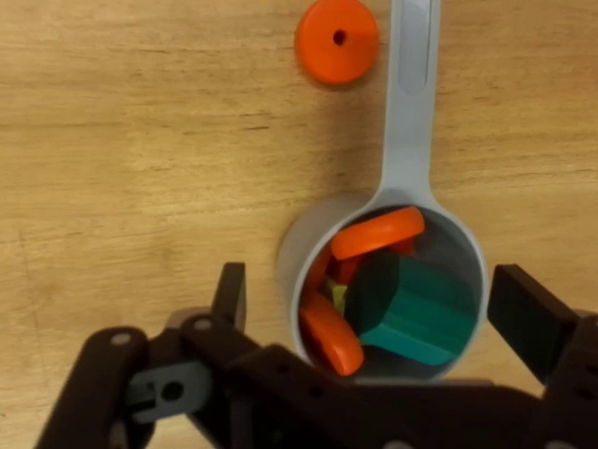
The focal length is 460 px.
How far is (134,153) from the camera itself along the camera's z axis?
0.202 meters

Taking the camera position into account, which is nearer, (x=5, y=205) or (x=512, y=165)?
(x=5, y=205)

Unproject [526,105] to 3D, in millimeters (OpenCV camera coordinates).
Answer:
(120, -63, 247)

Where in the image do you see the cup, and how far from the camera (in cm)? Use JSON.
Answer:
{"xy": [311, 229], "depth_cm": 19.9}

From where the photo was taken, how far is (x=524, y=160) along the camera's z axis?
0.255m

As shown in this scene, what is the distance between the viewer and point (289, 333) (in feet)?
0.800

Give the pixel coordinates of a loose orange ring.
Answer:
(320,53)

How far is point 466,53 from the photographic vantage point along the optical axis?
0.761 feet

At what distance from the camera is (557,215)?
0.885 feet

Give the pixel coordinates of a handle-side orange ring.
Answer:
[379,234]

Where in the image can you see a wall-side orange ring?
[331,333]

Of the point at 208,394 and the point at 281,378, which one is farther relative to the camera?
the point at 208,394

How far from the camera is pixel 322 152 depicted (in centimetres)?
22.5

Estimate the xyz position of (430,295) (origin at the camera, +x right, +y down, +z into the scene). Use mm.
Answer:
(52, 29, 185)

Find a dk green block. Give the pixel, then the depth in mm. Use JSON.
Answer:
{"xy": [417, 305], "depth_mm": 182}

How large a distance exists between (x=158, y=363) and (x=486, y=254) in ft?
0.689

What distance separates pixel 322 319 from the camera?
0.192 meters

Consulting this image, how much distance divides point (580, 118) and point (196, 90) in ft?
0.683

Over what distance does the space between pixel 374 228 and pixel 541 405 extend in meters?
0.112

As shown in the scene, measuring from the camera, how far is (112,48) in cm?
19.0

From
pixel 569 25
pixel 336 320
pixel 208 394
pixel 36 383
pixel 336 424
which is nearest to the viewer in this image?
pixel 336 424

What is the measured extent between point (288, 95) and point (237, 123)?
0.028 meters
